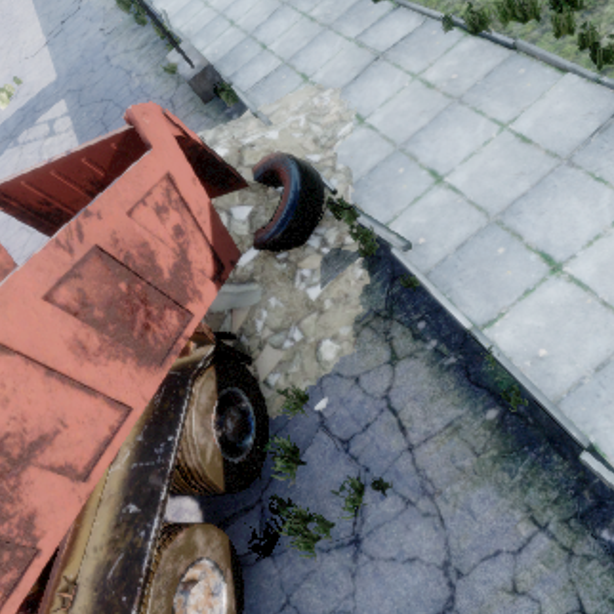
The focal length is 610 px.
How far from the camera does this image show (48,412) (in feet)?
13.4

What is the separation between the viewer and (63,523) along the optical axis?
403 centimetres

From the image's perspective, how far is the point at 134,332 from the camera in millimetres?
4891

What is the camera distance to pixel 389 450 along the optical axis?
5.93m

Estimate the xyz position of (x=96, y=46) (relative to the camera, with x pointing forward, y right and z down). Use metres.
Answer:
(16.88, -6.11, -7.57)

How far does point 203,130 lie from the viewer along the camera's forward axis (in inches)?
435

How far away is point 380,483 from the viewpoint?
5.63 metres

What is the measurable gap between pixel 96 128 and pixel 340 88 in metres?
6.86

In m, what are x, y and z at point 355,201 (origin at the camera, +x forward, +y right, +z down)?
(7.97, 0.63, -1.43)

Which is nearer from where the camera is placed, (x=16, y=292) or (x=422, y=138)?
(x=16, y=292)

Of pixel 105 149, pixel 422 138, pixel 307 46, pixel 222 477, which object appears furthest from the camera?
pixel 307 46

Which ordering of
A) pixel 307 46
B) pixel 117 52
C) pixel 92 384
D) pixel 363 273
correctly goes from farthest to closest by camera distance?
1. pixel 117 52
2. pixel 307 46
3. pixel 363 273
4. pixel 92 384

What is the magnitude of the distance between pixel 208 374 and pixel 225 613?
6.73 feet

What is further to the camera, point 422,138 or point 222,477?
point 422,138

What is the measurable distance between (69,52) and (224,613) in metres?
17.4

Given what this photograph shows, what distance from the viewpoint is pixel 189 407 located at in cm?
552

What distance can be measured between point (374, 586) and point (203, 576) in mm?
1510

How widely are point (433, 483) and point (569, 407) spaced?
133 centimetres

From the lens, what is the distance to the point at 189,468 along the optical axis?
5.69 metres

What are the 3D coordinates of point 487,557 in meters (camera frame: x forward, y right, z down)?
(5.06, 1.41, 1.95)

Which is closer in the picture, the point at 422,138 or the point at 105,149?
the point at 105,149

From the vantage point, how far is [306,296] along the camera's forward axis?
737 cm

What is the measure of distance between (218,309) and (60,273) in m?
3.50
